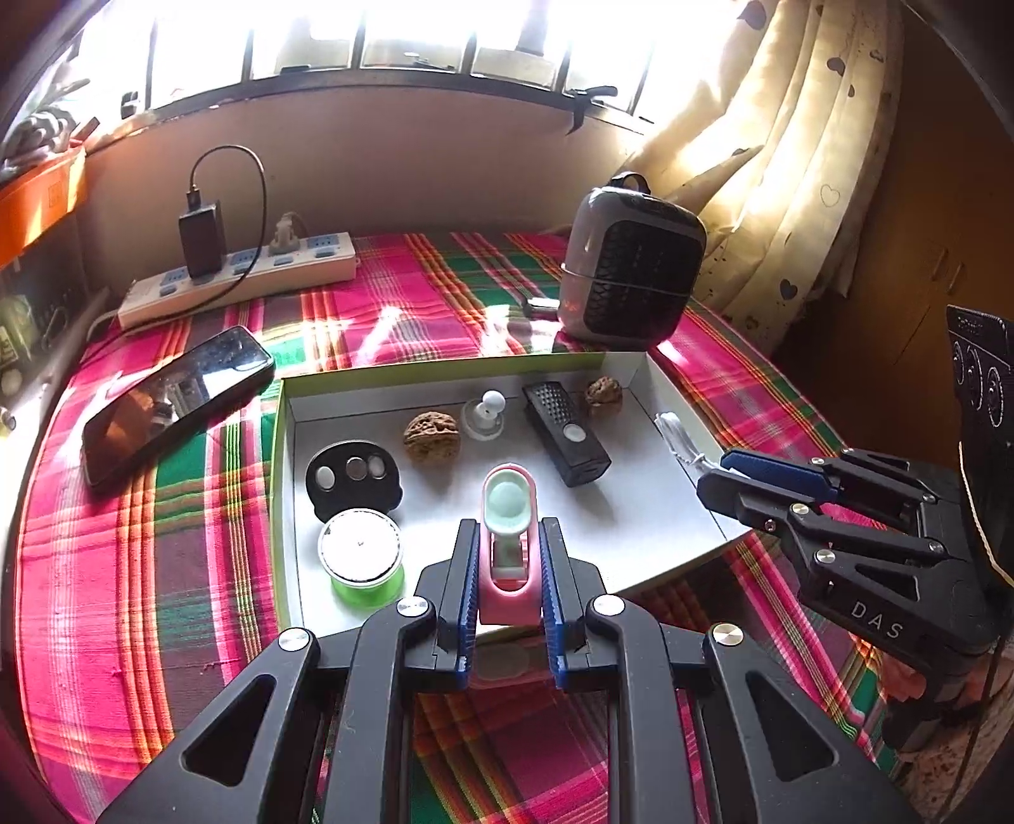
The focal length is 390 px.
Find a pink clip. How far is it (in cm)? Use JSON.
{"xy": [508, 599], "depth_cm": 10.2}
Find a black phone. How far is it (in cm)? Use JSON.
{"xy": [213, 379], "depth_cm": 20.5}
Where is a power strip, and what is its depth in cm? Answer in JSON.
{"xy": [325, 258], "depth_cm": 30.8}
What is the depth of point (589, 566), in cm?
9.7
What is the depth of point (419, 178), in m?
0.418
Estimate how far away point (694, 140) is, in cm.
41.0
